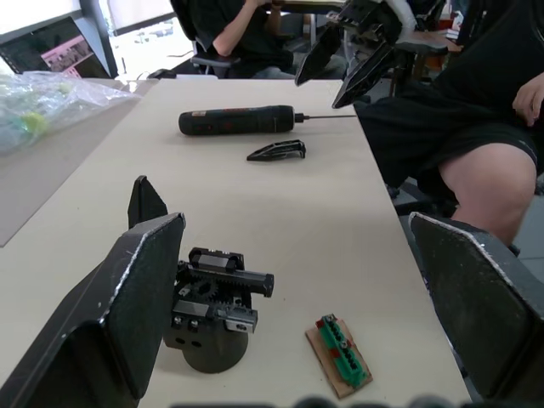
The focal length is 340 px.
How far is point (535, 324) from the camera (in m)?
0.057
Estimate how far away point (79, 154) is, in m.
0.473
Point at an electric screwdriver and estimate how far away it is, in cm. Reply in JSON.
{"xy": [269, 119], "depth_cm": 49.6}
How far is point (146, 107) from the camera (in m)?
0.605
